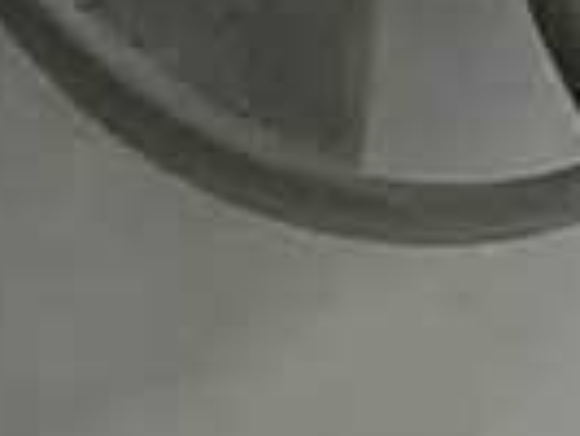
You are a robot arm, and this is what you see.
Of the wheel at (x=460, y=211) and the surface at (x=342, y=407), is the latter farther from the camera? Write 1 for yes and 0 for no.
1
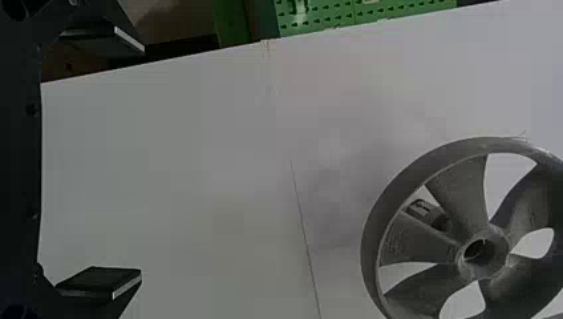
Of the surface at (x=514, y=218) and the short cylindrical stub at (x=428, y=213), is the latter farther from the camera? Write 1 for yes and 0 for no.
1
